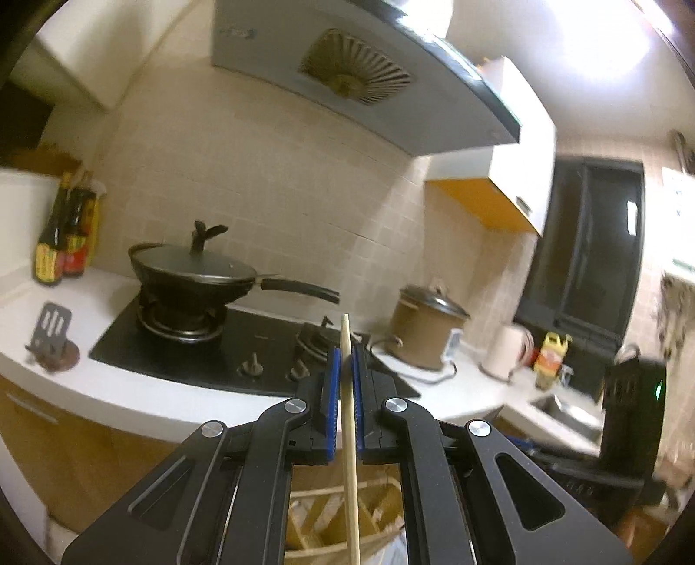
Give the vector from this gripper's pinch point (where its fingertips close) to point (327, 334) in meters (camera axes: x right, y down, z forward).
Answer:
(-0.055, 0.093, 0.608)

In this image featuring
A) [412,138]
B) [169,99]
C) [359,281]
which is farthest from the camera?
[359,281]

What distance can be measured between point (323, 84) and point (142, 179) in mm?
650

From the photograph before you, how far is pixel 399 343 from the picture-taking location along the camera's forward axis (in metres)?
0.862

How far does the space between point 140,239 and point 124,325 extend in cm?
39.8

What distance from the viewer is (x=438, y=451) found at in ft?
0.198

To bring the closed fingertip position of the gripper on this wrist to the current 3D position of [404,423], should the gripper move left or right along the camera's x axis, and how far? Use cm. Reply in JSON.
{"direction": "right", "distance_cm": 1.8}

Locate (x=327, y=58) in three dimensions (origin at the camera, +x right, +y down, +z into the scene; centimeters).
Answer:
(-5.3, -62.5, 52.8)

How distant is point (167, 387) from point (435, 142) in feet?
3.387

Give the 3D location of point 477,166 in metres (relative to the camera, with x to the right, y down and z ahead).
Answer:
(0.475, -0.444, 0.820)

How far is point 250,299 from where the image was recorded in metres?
0.878

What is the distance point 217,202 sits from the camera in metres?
0.746

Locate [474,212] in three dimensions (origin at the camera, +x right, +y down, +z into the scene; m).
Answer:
(0.635, -0.377, 1.198)

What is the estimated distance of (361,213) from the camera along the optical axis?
0.978 metres

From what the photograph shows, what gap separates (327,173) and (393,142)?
318 millimetres

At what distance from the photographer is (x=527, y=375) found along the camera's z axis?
1096mm

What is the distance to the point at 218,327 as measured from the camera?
1.894ft

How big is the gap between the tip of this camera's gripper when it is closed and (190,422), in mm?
303

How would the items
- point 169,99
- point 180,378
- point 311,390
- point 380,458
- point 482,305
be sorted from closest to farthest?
point 380,458, point 311,390, point 180,378, point 169,99, point 482,305

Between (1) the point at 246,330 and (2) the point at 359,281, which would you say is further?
(2) the point at 359,281

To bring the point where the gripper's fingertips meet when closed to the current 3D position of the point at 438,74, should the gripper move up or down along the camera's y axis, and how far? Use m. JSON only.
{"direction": "up", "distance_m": 0.550}

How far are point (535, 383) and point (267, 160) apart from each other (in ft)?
4.953

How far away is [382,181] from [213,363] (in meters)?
0.864

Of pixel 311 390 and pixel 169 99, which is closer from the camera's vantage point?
pixel 311 390

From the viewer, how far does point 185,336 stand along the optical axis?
47.6 cm

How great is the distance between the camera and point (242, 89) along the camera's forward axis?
2.159 feet

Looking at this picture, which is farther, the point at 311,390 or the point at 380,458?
the point at 311,390
